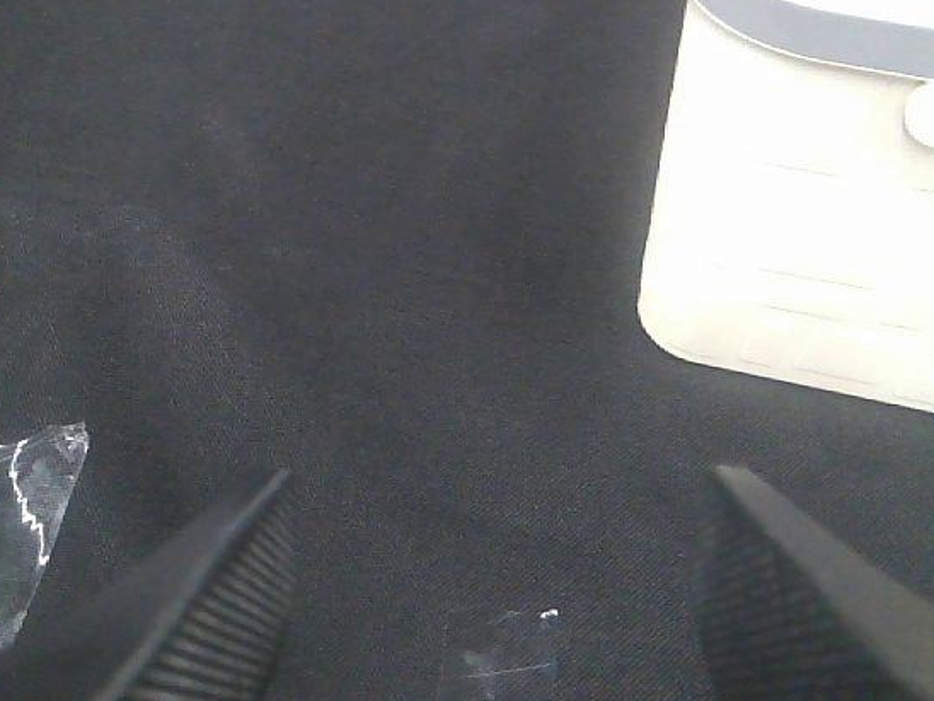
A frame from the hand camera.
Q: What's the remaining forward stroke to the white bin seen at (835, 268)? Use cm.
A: Around 23.6 cm forward.
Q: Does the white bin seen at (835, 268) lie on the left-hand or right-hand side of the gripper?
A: The answer is right.
